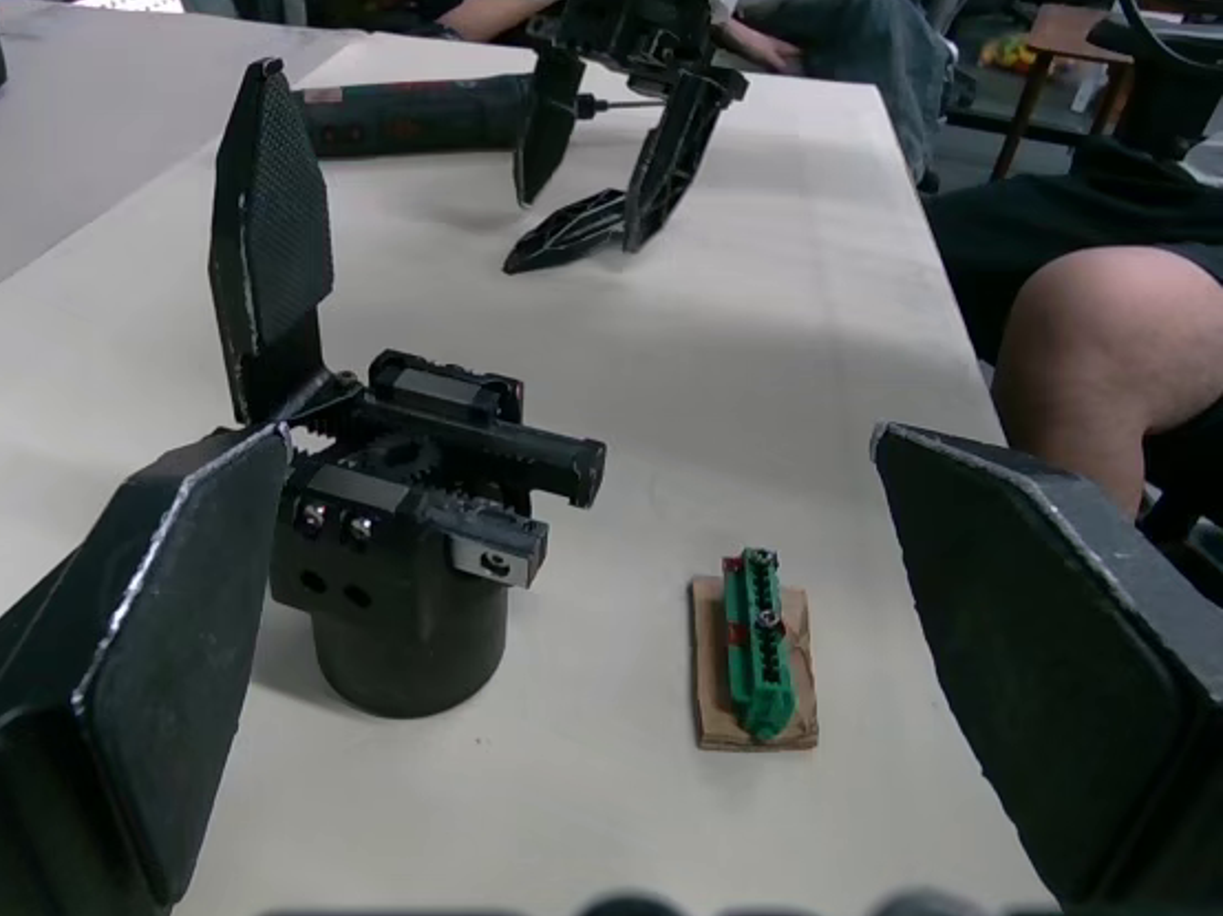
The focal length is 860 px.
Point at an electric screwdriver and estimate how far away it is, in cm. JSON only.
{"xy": [409, 118], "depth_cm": 44.9}
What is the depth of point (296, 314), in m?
0.169
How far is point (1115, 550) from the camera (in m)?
0.068
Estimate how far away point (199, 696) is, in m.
0.073
